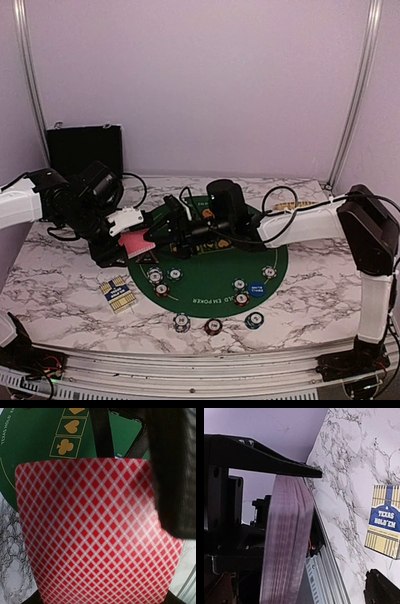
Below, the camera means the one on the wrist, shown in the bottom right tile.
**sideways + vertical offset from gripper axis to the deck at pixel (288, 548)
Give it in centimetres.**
0.5 cm to the left, then 3.3 cm up

